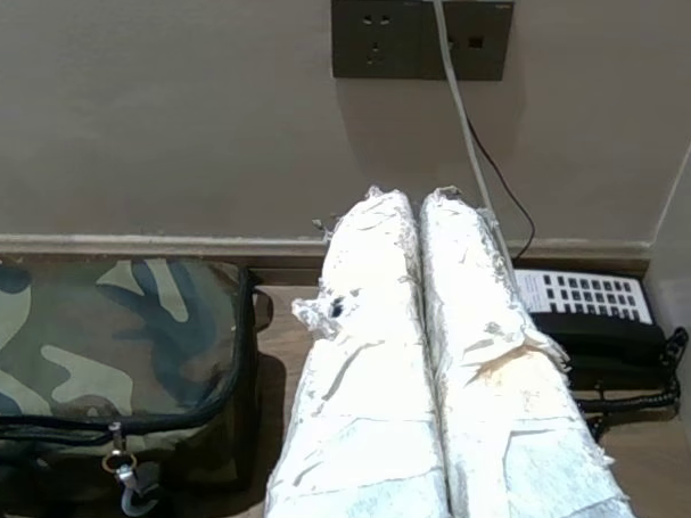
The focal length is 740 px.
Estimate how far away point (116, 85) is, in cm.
79.9
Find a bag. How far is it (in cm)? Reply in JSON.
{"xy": [82, 405], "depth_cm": 68.2}
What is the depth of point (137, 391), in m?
0.69
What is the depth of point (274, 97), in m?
0.81
